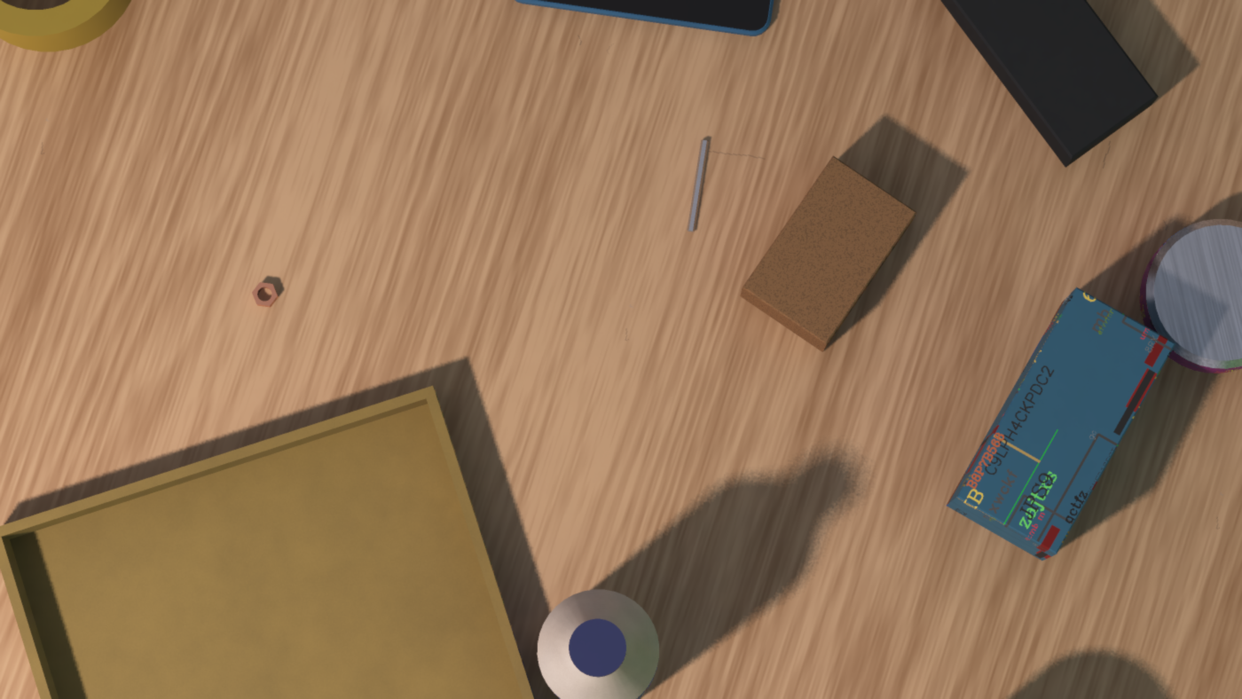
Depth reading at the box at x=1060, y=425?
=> The range from the camera to the box at x=1060, y=425 is 2.06 m.
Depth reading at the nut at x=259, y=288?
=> The range from the camera to the nut at x=259, y=288 is 2.14 m.
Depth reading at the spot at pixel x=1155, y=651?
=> The range from the camera to the spot at pixel x=1155, y=651 is 2.12 m.
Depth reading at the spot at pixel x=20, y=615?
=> The range from the camera to the spot at pixel x=20, y=615 is 2.10 m.
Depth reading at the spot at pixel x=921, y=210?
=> The range from the camera to the spot at pixel x=921, y=210 is 2.15 m.
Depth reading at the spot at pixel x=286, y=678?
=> The range from the camera to the spot at pixel x=286, y=678 is 2.12 m.
